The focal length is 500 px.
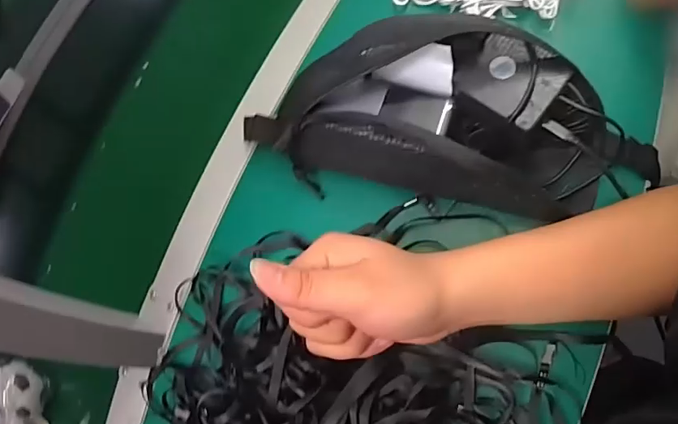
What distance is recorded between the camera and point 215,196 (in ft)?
1.527

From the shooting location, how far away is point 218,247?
443mm

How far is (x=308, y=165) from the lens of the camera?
1.411 ft

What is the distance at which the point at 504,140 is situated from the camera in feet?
1.285

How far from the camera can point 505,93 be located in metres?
0.358

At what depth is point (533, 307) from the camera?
292 millimetres

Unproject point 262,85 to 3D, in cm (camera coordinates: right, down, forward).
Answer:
(-7.9, -12.2, 48.4)

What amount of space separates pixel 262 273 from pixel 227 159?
22.3 cm

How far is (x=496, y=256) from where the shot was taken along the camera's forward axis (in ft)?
0.956

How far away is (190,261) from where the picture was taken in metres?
0.451

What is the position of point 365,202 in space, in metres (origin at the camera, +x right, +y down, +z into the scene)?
(0.022, -0.008, 0.422)

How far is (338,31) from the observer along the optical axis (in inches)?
18.96

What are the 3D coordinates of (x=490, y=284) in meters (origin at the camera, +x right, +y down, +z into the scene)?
(0.088, 0.045, 0.286)
